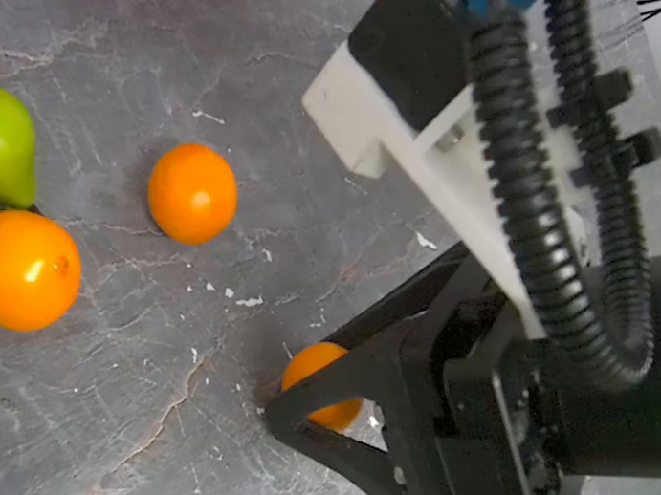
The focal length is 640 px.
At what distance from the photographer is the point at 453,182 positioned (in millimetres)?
177

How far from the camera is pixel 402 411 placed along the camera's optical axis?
0.184 m

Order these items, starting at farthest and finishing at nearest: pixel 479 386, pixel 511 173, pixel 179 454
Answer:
1. pixel 179 454
2. pixel 479 386
3. pixel 511 173

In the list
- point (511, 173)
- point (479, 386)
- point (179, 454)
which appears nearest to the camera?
point (511, 173)

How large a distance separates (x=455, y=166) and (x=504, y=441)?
67mm

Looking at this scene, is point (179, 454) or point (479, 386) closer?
point (479, 386)

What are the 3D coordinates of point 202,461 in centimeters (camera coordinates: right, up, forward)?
(-4.6, -7.2, 21.9)

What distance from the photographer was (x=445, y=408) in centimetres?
18.1

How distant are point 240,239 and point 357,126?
0.307 ft

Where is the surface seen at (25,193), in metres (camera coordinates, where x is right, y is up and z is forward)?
(-0.094, 0.015, 0.189)

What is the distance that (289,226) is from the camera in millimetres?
285

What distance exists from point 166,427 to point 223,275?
6.3cm

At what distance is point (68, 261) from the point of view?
0.176 metres

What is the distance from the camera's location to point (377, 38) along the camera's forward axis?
0.581 feet

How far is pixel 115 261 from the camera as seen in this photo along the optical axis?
8.66 inches

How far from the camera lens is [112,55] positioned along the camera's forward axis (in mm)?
247

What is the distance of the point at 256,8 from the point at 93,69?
98mm

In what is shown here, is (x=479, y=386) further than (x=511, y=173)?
Yes

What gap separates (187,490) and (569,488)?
0.121 metres

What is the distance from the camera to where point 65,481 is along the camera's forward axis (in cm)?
18.2

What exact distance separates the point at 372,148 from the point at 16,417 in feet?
0.420

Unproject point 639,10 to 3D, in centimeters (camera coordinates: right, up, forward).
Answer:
(27.7, 19.7, 68.9)
